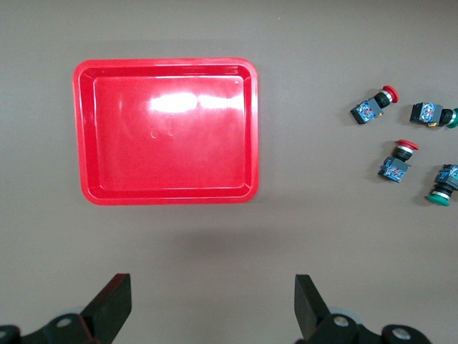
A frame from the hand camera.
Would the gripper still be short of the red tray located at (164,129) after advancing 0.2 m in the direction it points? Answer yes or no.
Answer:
Yes
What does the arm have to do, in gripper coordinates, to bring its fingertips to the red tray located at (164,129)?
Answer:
Left 117 mm, up 117 mm, forward 375 mm
